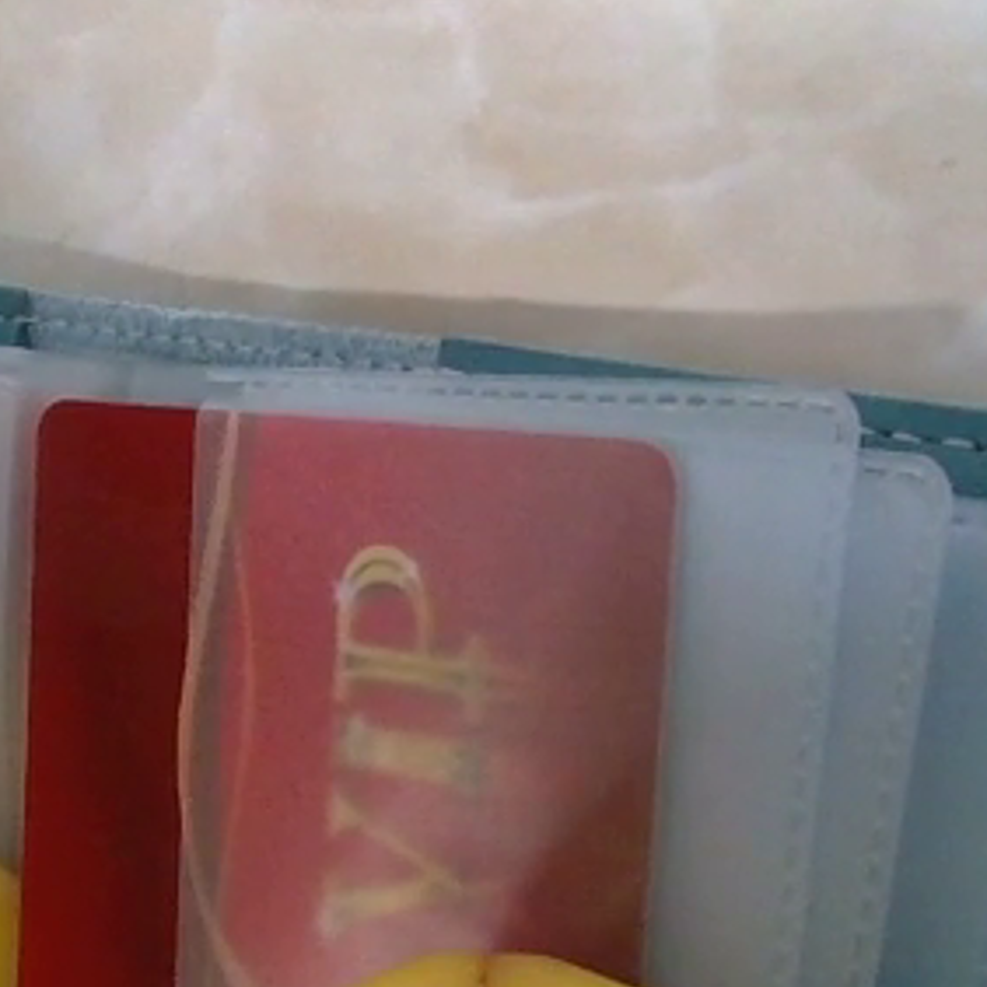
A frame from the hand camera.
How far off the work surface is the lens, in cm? 9.1cm.
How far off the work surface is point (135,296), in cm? 0.0cm.
